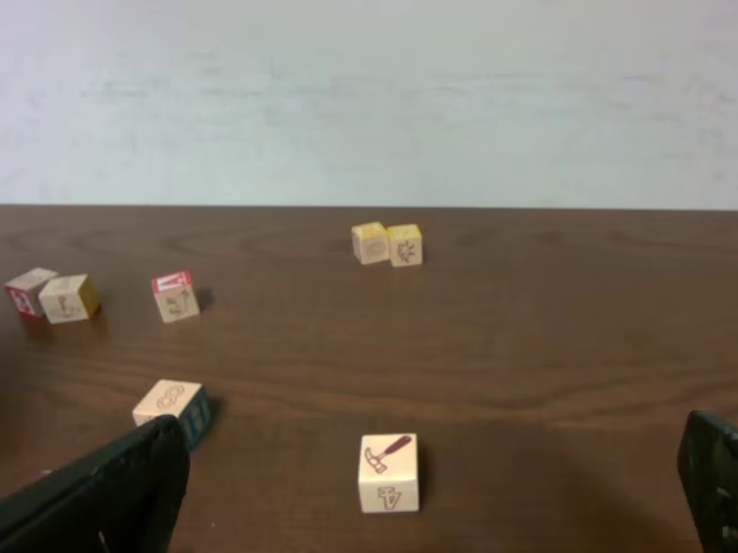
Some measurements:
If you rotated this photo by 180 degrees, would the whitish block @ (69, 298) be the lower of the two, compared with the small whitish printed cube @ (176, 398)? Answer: Yes.
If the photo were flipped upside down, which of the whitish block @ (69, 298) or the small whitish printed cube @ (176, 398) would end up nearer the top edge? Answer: The small whitish printed cube.
